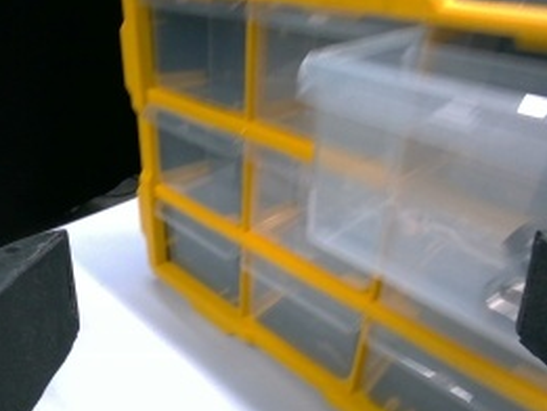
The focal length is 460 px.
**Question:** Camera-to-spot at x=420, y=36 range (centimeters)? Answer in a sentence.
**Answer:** That's 22.0 centimetres.

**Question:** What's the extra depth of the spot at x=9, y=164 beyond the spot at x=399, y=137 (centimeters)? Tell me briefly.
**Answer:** by 117.1 centimetres

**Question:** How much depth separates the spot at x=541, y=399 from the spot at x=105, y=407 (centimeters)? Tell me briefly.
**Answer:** Roughly 11.3 centimetres farther from the camera.

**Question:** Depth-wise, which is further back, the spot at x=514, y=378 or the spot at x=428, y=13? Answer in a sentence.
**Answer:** I think the spot at x=514, y=378.

